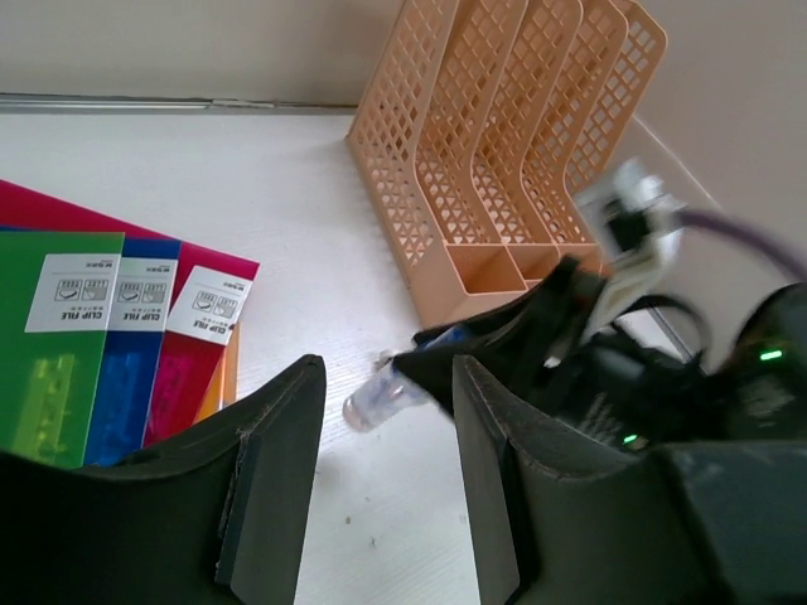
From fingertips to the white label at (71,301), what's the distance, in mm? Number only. 321
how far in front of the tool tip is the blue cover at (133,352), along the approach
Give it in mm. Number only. 126
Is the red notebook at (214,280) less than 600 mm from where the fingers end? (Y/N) Y
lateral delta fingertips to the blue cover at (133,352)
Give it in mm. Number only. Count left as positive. +199
